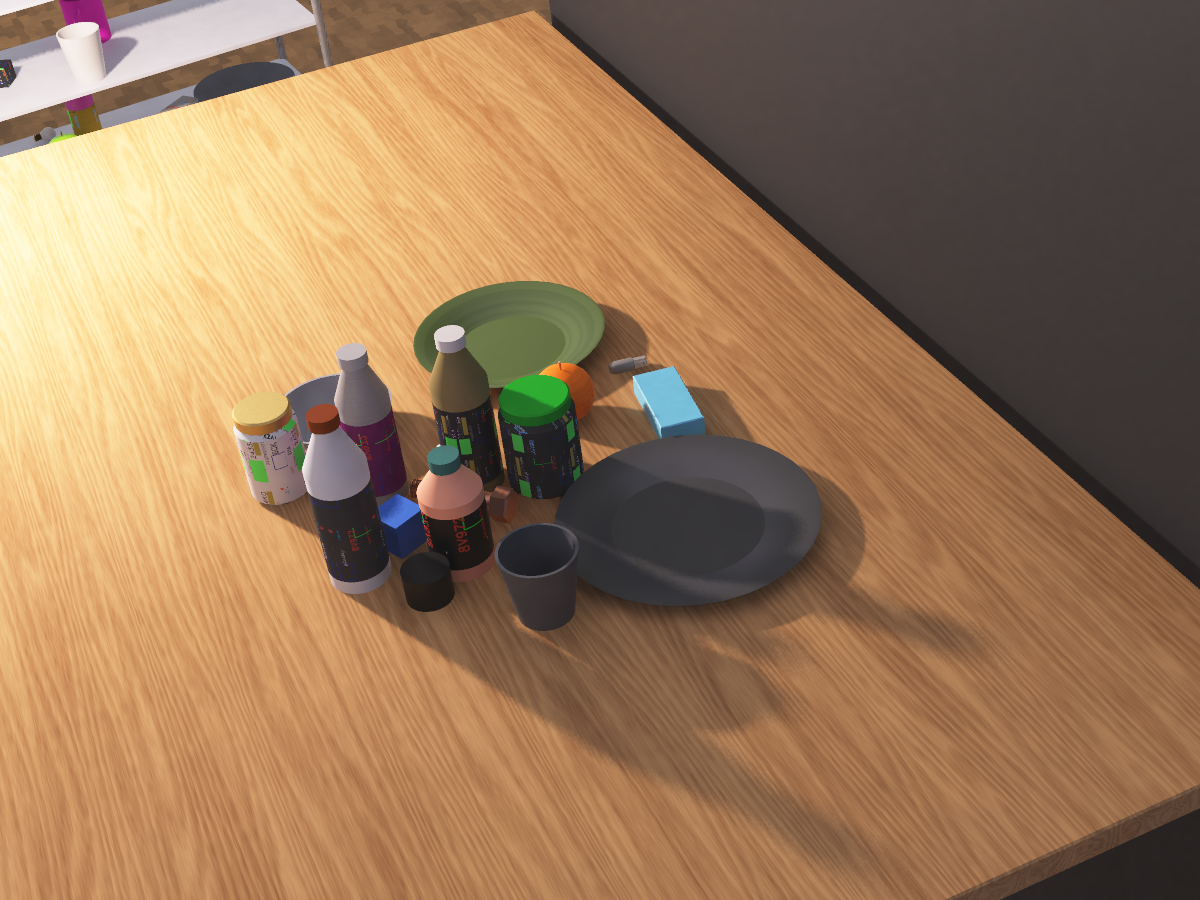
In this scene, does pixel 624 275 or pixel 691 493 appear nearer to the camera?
pixel 691 493

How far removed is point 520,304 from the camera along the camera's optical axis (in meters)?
2.063

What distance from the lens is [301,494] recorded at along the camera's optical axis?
5.956 feet

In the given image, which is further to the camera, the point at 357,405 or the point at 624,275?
the point at 624,275

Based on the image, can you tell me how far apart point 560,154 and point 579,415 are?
0.637 metres

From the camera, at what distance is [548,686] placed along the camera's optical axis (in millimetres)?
1564

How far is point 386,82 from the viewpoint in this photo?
2.622 metres

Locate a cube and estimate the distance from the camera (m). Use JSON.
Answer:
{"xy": [402, 526], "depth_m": 1.710}

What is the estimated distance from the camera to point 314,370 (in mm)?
2014

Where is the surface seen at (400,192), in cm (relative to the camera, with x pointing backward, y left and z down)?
(-233.9, 26.7, -34.4)

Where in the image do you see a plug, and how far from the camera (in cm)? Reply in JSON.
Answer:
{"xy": [627, 364], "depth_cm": 193.8}

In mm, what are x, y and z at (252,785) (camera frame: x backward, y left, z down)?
(-1505, 299, 289)

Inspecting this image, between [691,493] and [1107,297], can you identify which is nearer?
[1107,297]

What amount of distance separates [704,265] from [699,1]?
0.383 metres

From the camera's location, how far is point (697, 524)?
67.55 inches

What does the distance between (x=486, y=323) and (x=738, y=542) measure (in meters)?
0.508

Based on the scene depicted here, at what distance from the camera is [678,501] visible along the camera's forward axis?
1747 millimetres

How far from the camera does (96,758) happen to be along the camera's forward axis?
61.05 inches

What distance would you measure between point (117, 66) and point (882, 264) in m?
1.820
